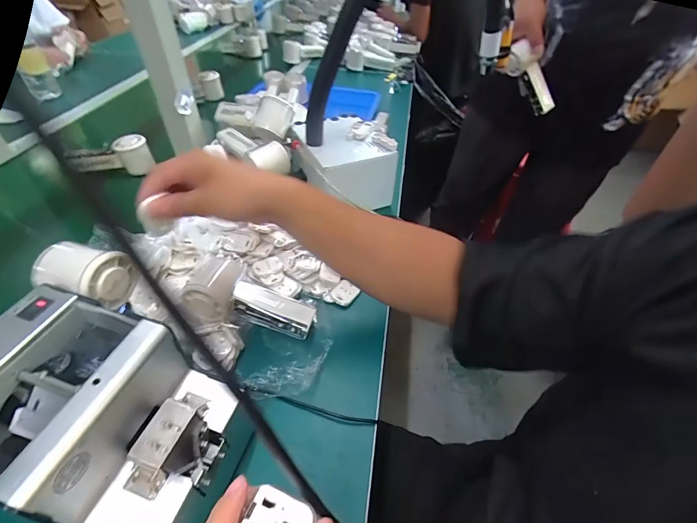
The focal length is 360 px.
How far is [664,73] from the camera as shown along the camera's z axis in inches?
25.36

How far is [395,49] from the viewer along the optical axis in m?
1.232

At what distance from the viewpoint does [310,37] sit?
4.260 ft

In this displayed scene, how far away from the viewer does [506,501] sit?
0.946ft

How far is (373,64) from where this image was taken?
1137 mm

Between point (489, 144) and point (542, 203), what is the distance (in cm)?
20.5

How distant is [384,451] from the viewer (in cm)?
41.9

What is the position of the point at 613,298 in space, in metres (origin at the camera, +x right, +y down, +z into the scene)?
(0.167, 0.023, 0.225)

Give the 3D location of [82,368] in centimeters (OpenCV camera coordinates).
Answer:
(-23.6, 9.4, 31.5)

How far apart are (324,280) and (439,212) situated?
2.791ft

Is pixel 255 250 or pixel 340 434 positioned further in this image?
pixel 255 250

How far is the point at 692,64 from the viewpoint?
0.640 metres

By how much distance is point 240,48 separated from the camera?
1.296 metres

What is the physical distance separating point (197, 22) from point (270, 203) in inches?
58.97

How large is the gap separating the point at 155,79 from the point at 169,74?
0.087 ft

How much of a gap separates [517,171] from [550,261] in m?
0.790

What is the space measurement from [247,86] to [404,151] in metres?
0.689

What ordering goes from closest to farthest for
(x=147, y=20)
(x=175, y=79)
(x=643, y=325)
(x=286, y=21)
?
(x=643, y=325)
(x=147, y=20)
(x=175, y=79)
(x=286, y=21)

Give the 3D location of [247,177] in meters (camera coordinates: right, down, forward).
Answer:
(-0.095, -0.079, 0.335)

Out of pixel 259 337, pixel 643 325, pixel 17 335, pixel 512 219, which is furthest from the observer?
pixel 512 219

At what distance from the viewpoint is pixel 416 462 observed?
0.411 metres

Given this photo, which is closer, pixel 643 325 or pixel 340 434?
pixel 643 325
